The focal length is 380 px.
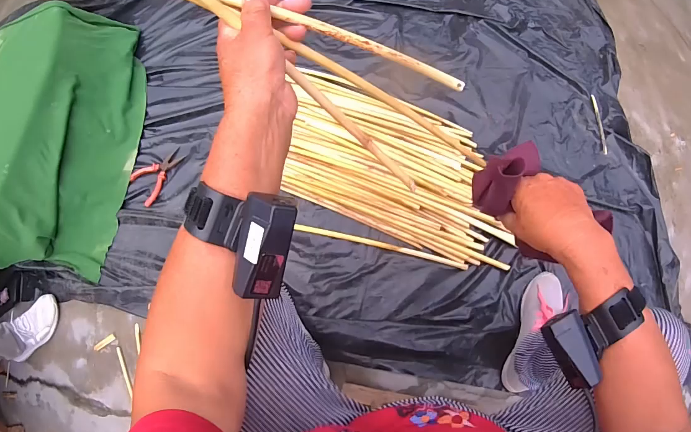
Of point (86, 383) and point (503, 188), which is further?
point (86, 383)

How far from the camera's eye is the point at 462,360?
2.334 ft

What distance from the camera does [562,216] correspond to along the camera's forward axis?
11.83 inches

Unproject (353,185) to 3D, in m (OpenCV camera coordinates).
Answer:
(0.016, -0.062, 0.786)

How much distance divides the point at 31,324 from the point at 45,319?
0.154ft

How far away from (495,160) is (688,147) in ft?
3.748

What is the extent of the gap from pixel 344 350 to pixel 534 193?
53.2 cm

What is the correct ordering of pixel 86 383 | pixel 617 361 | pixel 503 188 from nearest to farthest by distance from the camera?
pixel 617 361
pixel 503 188
pixel 86 383

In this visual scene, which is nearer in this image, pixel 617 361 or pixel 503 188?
pixel 617 361

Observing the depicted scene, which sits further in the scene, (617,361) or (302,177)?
(302,177)

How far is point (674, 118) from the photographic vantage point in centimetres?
90.2

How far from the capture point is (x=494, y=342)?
2.368 feet

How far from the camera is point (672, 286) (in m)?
0.722

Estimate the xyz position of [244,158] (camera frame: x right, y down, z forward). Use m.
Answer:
(-0.069, -0.041, 0.258)

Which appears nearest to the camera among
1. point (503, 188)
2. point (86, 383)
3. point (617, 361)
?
point (617, 361)

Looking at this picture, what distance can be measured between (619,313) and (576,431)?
0.161 meters

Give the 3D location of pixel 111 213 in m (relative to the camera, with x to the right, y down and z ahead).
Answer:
(-0.571, -0.023, 0.813)

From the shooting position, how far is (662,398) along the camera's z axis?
0.694 feet

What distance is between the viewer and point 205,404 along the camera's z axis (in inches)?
9.25

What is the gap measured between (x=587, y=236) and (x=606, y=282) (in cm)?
4.2

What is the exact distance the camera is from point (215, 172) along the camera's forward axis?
0.256 meters

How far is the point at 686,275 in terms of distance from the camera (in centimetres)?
75.7

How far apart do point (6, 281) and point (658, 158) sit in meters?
1.945
